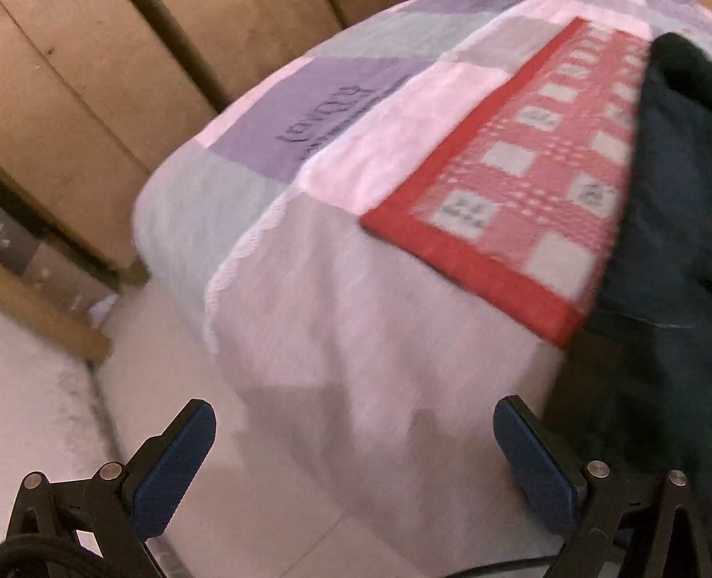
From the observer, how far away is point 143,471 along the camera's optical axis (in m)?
0.05

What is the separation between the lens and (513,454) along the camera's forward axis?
0.07 meters

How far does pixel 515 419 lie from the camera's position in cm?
7.6

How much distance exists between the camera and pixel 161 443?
62 mm

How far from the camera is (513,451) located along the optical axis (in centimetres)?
7.4

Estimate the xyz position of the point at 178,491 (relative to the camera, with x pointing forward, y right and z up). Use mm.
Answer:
(57, -52, -59)

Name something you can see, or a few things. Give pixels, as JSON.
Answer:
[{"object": "white sheet", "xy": [356, 320]}]

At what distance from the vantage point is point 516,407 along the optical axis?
80 millimetres

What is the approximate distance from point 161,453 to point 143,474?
1.0 cm

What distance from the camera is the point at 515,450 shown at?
0.07 meters

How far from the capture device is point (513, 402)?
8.2 cm

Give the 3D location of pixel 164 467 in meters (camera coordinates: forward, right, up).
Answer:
(0.055, -0.052, -0.049)
